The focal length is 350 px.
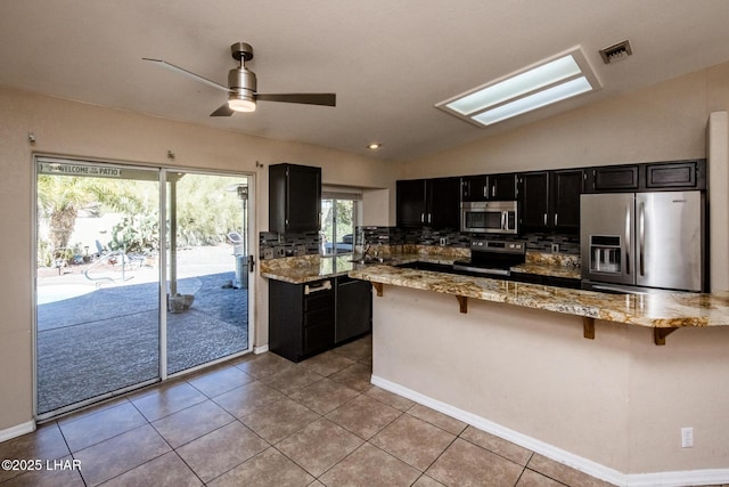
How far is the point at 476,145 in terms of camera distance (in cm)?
517

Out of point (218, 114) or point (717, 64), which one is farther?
point (717, 64)

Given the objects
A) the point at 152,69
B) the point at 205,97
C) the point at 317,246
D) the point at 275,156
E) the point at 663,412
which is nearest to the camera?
the point at 663,412

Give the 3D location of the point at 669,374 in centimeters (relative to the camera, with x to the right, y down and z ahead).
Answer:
(174, 75, 203)

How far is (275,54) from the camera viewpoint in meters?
2.38

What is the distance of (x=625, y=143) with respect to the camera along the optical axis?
13.1 ft

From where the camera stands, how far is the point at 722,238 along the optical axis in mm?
3090

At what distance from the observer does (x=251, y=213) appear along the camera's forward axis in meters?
4.01

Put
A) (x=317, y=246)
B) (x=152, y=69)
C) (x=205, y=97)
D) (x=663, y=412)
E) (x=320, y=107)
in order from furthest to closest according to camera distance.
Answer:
(x=317, y=246)
(x=320, y=107)
(x=205, y=97)
(x=152, y=69)
(x=663, y=412)

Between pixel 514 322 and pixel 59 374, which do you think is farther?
pixel 59 374

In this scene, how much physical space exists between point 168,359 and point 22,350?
1.14 m

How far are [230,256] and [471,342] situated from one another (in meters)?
2.72

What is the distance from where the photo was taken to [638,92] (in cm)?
391

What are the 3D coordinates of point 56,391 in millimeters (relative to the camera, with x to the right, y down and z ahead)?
(-2585, 1242, 2977)

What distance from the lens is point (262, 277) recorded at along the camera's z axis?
4109 mm

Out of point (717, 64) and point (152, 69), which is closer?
point (152, 69)

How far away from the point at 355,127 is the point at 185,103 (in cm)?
179

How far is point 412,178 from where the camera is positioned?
5934mm

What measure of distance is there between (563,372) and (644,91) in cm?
345

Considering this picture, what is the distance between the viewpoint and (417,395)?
9.83 feet

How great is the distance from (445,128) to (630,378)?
3299mm

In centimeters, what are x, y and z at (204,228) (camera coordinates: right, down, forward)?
(-168, -16, 373)

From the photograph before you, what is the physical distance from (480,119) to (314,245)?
2.65 metres
